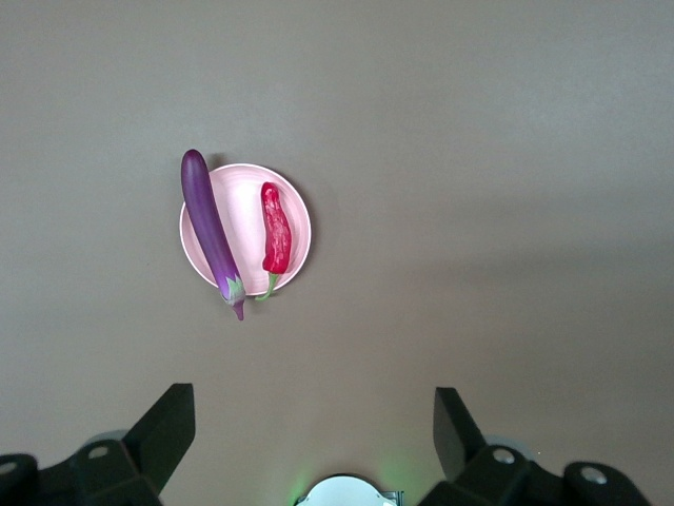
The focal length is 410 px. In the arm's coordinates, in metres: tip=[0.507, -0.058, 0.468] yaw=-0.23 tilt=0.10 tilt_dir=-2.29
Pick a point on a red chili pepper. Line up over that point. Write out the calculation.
Red chili pepper: at (279, 237)
Spot straight below the gripper: (348, 243)
Offset right in the picture ≈ -0.098 m
Offset up in the picture ≈ 0.016 m
Picture right, in the arm's axes = (cos(yaw), sin(yaw)) = (cos(-0.23), sin(-0.23)) = (0.974, -0.228)
Picture up, in the arm's axes = (-sin(yaw), cos(yaw)) = (0.228, 0.974)
Move = offset right * picture right + offset up * picture up = -0.098 * (0.974, -0.228) + 0.016 * (0.228, 0.974) = (-0.092, 0.038) m
Goal = tip + move = (0.507, -0.058) + (-0.092, 0.038) = (0.415, -0.020) m
Distance to move = sqrt((-0.092)^2 + 0.038^2) = 0.100 m
Lined up before the move (within 0.02 m)? 0.100 >= 0.02, so no
